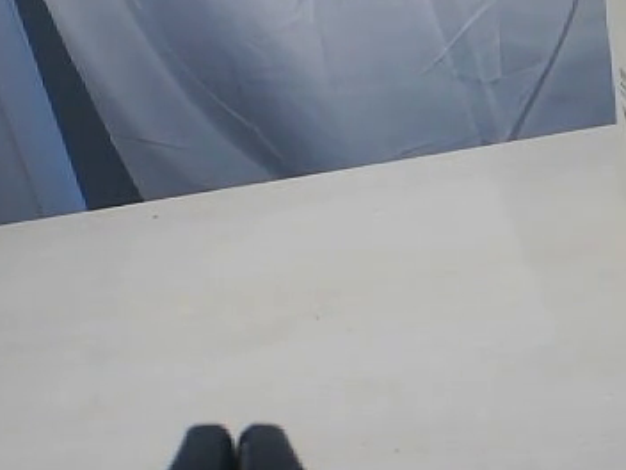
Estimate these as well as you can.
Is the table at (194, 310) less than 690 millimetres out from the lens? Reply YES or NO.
YES
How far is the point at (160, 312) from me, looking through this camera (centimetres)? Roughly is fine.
55 centimetres
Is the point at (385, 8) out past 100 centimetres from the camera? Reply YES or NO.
NO
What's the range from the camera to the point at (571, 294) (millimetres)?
489 millimetres
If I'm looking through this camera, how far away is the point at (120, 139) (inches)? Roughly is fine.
37 inches
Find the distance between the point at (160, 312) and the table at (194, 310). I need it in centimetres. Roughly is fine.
2 centimetres
